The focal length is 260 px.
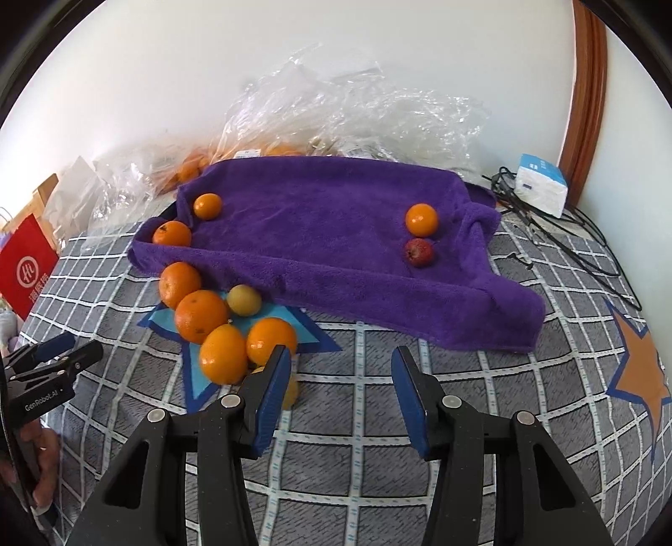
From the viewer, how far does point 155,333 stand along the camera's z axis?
0.17m

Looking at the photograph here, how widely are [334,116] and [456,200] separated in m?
0.25

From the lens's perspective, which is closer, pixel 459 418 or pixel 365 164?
pixel 459 418

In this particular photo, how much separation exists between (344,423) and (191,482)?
0.10m

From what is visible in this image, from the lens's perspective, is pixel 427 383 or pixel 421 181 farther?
pixel 421 181

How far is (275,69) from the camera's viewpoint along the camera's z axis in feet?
1.06

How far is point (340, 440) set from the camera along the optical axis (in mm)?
124

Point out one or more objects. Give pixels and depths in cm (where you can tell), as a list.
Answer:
- small red fruit [418,251]: 19.8 cm
- blue star mat [311,336]: 17.3 cm
- purple towel [318,243]: 23.0 cm
- orange star mat [642,378]

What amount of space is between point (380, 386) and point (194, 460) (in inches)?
4.85

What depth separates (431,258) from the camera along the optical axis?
0.20 meters

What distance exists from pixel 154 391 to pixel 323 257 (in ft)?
0.56

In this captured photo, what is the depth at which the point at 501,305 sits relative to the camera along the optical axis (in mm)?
145

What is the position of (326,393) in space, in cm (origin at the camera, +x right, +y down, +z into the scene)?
(-0.8, 6.4, 14.5)

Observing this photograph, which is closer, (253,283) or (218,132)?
(253,283)

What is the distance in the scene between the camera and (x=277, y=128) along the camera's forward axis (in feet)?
1.18

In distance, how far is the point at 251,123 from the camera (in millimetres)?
353

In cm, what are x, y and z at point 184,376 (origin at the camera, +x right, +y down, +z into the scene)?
(-10.8, 6.2, 14.7)

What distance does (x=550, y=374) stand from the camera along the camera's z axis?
132mm
